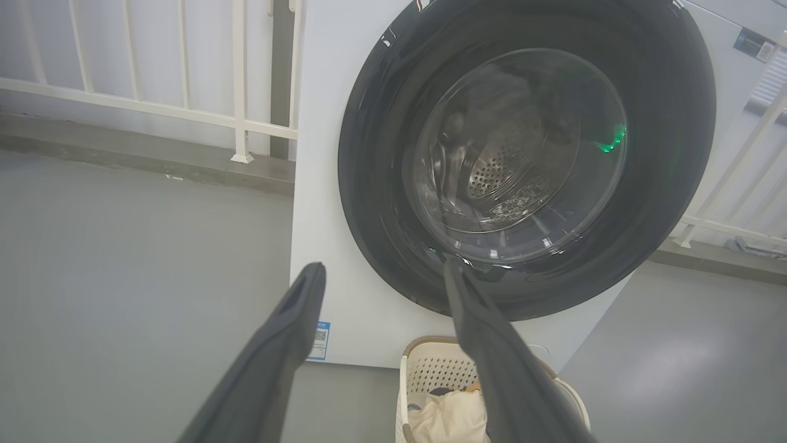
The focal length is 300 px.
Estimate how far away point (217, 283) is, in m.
0.75
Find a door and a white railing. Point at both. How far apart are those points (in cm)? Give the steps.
Door: at (381, 184), depth ≈ 40.1 cm
White railing: at (184, 113), depth ≈ 116.5 cm
Difference in the image plane ≈ 91.5 cm
Depth difference = 116.5 − 40.1 = 76.4 cm
Total distance = √(difference in the image plane² + depth difference²) = √(91.5² + 76.4²) = 119.2 cm
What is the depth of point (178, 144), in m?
1.27
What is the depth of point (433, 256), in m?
0.47
